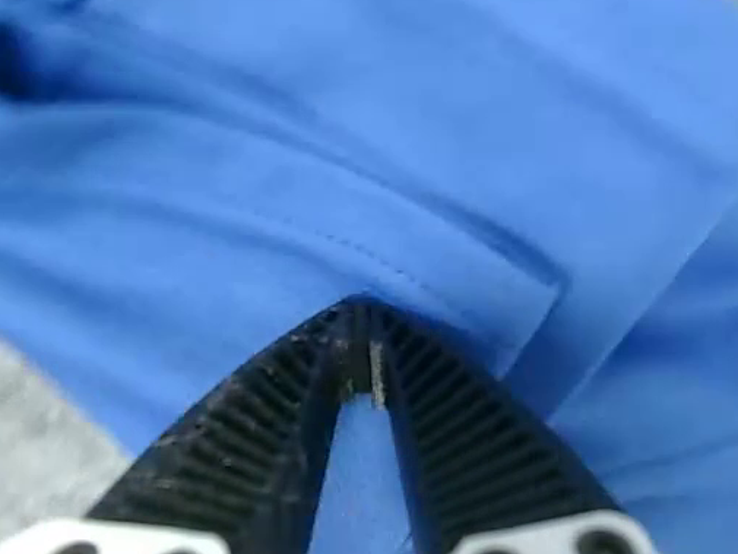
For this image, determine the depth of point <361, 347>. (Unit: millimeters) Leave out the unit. 123
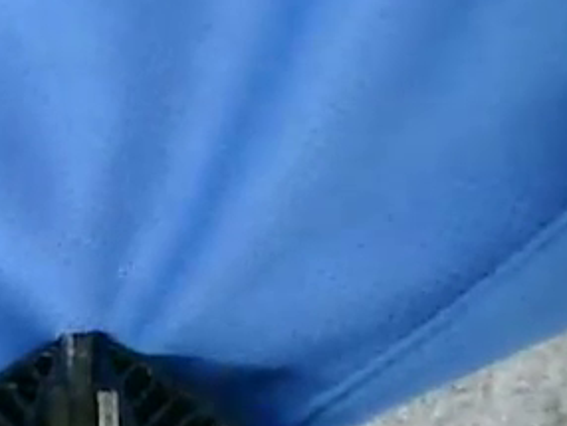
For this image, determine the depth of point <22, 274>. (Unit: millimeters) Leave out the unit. 124
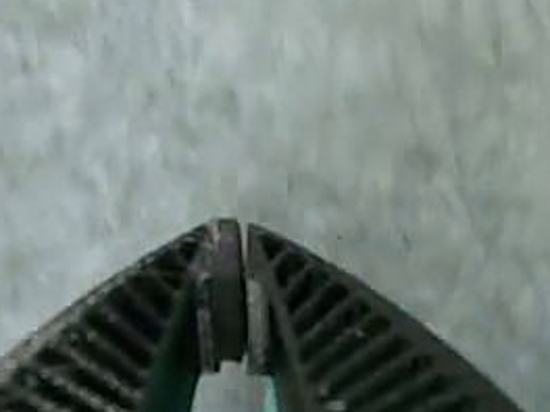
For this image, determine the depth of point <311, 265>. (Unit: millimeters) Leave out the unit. 121
